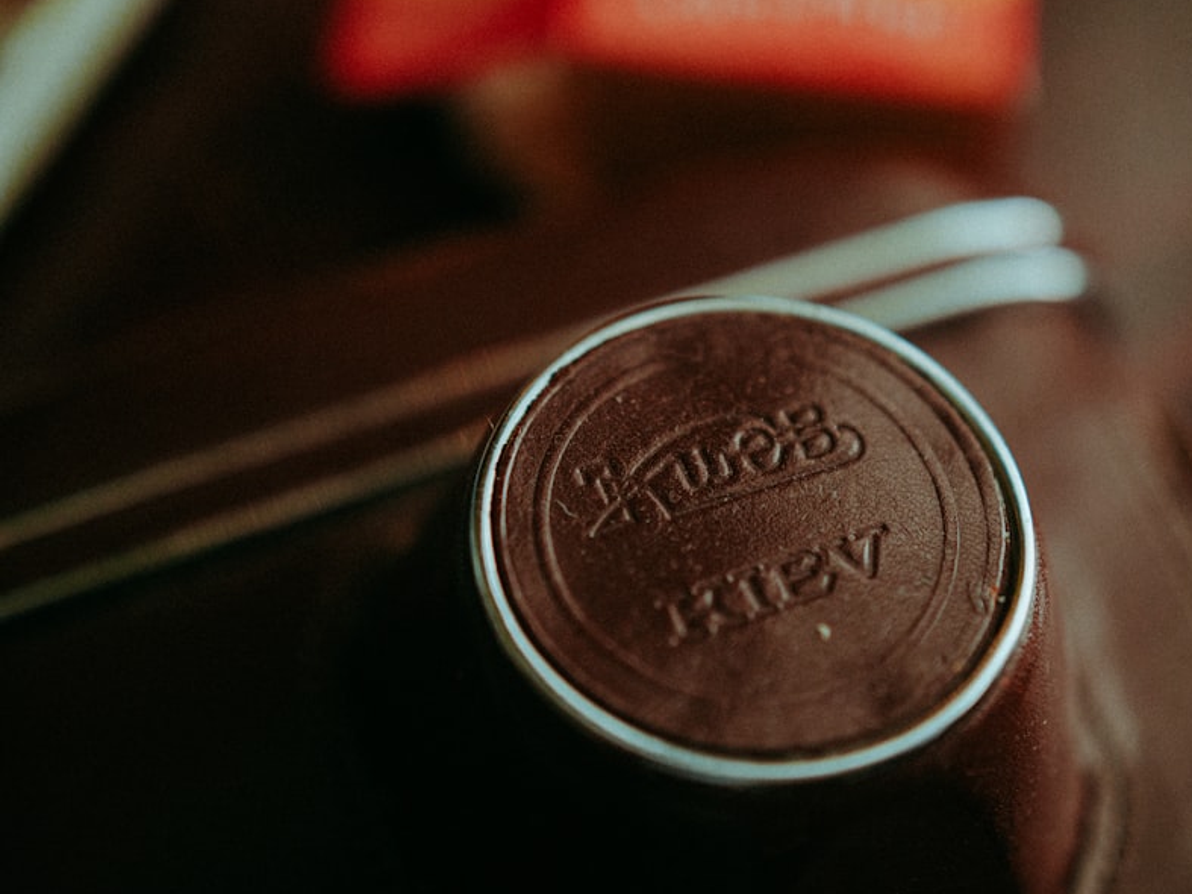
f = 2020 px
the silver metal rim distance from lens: 18.8 centimetres
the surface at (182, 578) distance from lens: 25.0 centimetres
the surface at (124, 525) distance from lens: 25.4 centimetres
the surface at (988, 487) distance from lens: 20.9 centimetres
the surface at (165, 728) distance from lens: 23.9 centimetres
